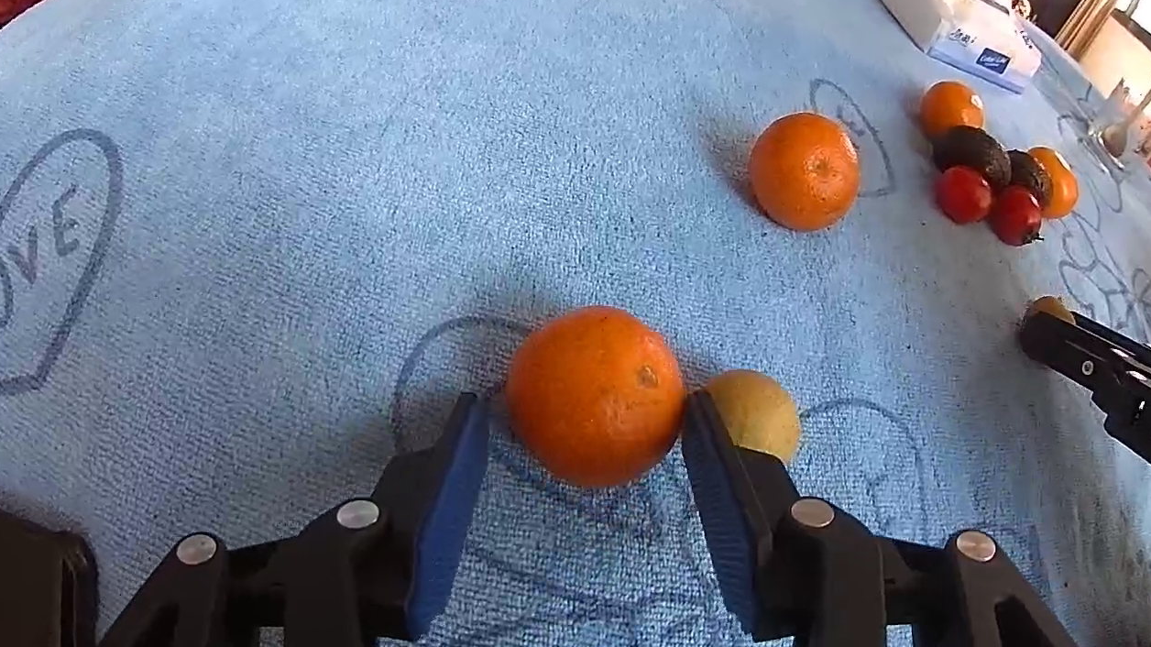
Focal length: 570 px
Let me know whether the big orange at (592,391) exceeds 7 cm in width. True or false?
False
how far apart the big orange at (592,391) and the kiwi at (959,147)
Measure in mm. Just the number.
221
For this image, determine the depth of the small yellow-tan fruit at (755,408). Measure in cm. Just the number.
12.0
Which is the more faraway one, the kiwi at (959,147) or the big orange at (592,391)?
kiwi
